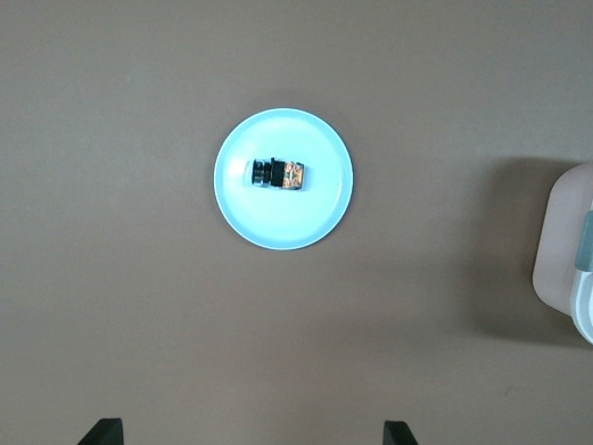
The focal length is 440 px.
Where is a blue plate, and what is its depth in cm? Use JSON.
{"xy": [276, 219], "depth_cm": 61.2}
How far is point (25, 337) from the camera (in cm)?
65.4
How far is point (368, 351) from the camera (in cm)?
64.8
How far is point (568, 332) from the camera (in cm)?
63.7
